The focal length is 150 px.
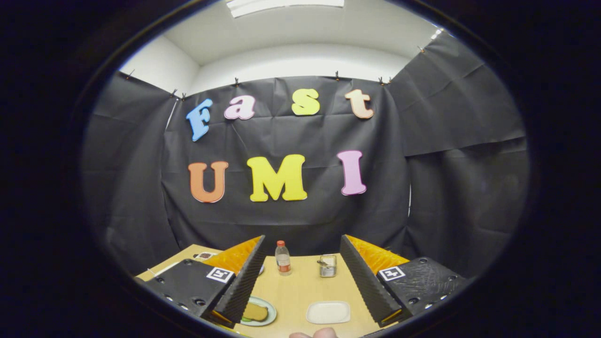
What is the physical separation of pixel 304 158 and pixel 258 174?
0.996ft

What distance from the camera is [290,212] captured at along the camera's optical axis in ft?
2.90

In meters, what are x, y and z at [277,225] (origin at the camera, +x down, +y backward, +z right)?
(0.372, -0.867, -0.167)

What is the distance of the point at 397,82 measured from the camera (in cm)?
78.3

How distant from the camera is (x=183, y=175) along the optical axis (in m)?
0.83

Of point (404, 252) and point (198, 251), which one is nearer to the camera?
point (198, 251)

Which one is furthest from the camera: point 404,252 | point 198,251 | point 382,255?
point 404,252

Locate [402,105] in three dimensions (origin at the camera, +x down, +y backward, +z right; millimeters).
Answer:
(-549, -814, 703)

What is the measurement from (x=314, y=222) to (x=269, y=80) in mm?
1208

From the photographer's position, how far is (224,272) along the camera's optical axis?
63mm

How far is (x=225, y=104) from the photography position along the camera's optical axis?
35.90 inches

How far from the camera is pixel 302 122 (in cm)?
92.3

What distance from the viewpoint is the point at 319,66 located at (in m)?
0.96

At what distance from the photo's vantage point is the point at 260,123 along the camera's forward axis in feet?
2.99

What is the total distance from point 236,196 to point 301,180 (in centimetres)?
42.9

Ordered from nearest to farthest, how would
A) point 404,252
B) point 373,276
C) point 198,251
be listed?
point 373,276 < point 198,251 < point 404,252

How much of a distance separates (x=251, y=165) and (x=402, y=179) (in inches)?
39.05

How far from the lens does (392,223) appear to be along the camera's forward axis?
0.85 metres

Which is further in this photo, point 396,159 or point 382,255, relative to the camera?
point 396,159

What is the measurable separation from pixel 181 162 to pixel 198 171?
18.2 centimetres

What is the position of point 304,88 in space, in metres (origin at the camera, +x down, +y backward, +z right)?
(-0.697, -0.938, -0.007)

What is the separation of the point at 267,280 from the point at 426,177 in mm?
1077

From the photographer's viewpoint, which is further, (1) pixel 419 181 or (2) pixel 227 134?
(2) pixel 227 134
